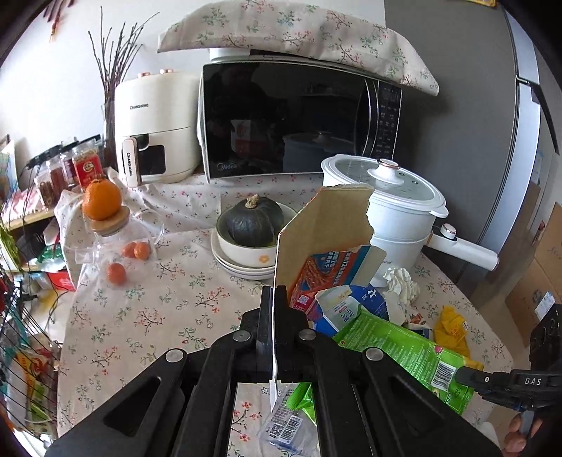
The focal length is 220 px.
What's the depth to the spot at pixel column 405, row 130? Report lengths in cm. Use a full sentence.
From where the picture was taken, the spot at pixel column 405, row 130 is about 57.2cm away.
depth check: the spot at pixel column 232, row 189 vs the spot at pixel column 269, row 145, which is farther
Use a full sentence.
Of the spot at pixel column 232, row 189 and the spot at pixel column 269, row 145, the one with the larger depth is the spot at pixel column 232, row 189.
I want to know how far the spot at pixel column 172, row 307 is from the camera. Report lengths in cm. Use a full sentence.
The distance from the camera to the spot at pixel column 172, row 307 is 30.9cm.
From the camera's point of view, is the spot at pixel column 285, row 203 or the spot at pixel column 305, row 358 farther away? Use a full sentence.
In this photo, of the spot at pixel column 305, row 358 and the spot at pixel column 285, row 203, the more distant one is the spot at pixel column 285, row 203.
